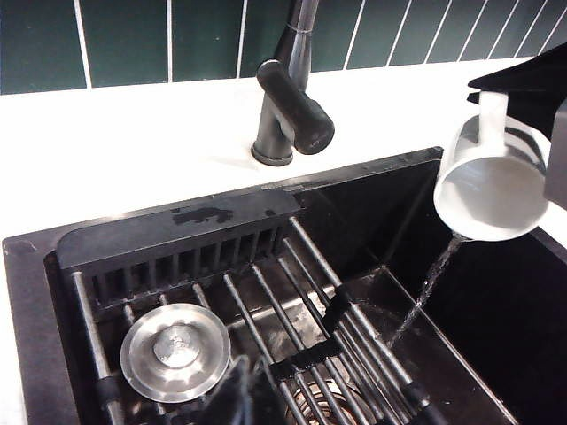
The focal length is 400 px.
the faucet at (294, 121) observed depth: 35 cm
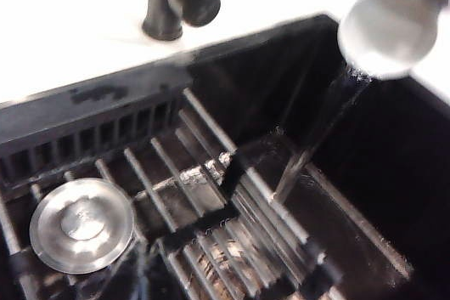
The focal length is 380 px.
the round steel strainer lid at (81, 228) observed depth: 33 cm
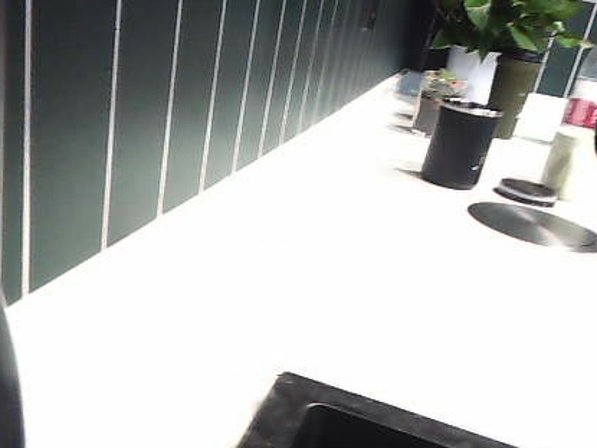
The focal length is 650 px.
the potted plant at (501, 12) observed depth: 144 cm
